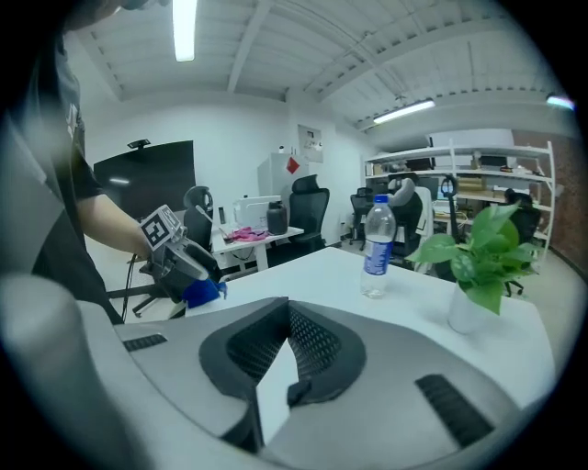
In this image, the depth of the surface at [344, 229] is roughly 295.4 centimeters.
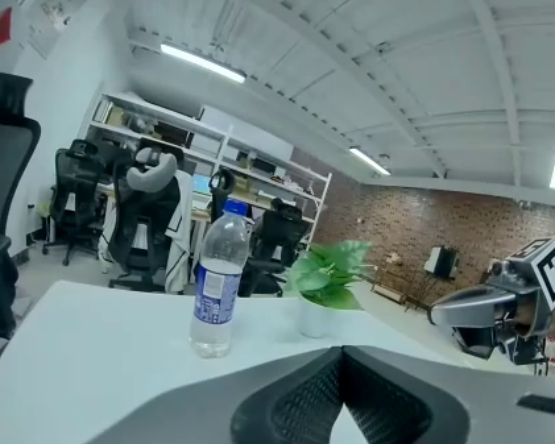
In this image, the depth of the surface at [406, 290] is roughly 324.8 centimeters.
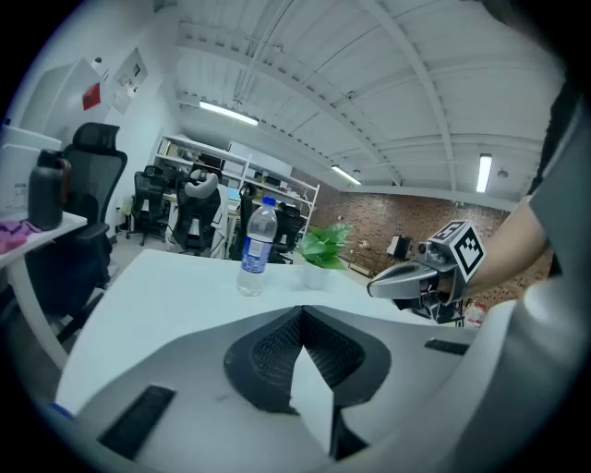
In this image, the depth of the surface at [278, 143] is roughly 342.6 centimeters.
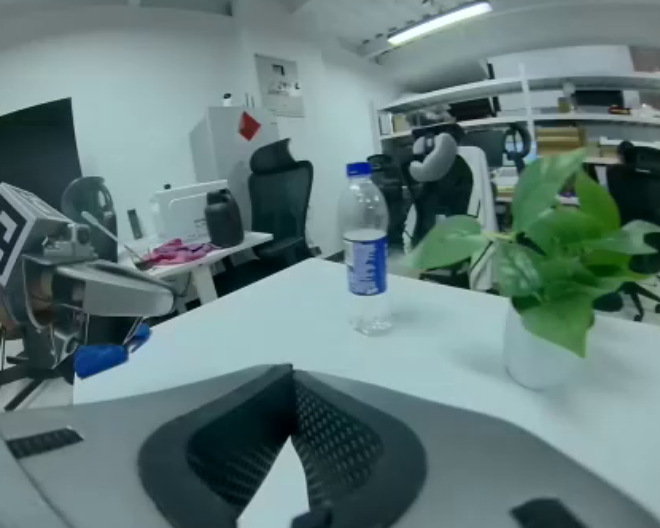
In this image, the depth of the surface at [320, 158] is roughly 238.3 centimeters.
